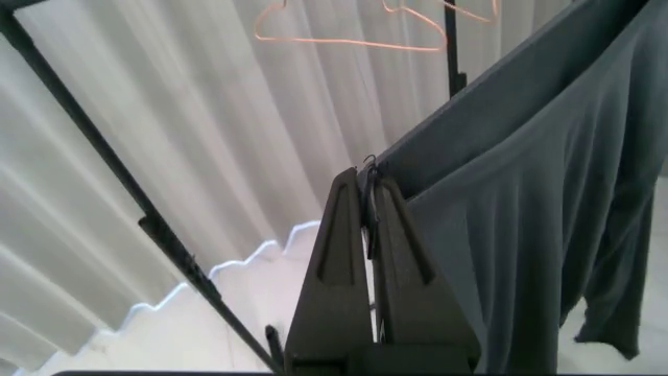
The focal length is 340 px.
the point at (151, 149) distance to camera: 1.18m
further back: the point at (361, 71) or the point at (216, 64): the point at (361, 71)
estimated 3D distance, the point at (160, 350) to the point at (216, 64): 1.08m
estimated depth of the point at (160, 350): 1.29m
